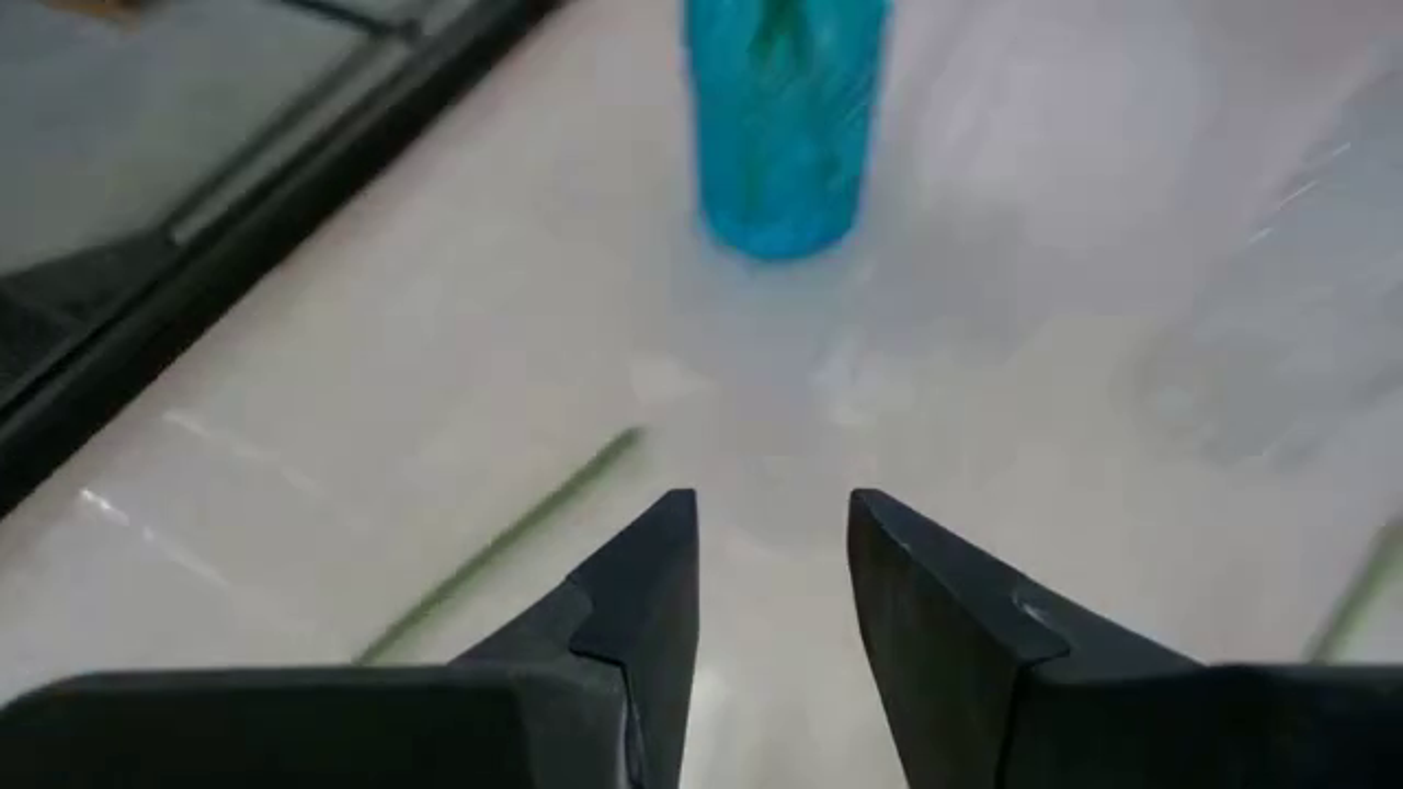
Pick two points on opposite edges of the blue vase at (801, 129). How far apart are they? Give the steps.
Physical span ≈ 5.7 cm
Endpoints: (696, 129), (869, 129)
Span in pixels = 869 - 696 = 173 px
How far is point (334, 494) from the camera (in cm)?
22.7
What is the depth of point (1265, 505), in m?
0.21
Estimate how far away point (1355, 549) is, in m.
0.20
